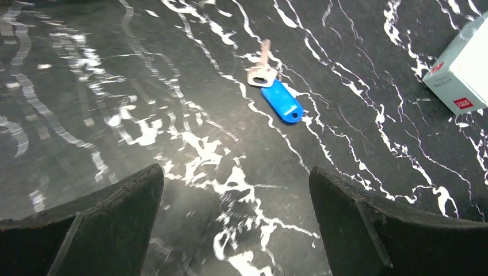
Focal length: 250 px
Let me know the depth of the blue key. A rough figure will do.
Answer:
It's 9 inches away.
